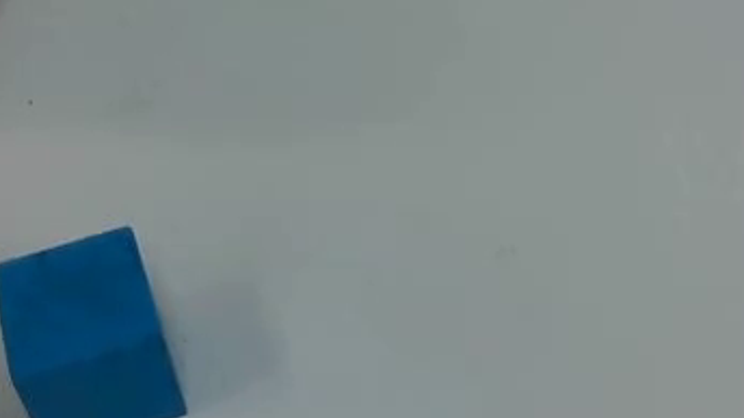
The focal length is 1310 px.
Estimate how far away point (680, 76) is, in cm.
54.3
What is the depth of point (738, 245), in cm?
48.4
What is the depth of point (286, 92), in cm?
55.4
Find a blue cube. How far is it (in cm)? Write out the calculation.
Location: (89, 343)
Opposite edges: (6, 366), (159, 319)
Apparent size = √((159 − 6)² + (366 − 319)²) = 160 px
True size ≈ 4.9 cm
Distance from the camera = focal length × true size ÷ apparent size = 1310 × 4.9 ÷ 160 = 40.1 cm
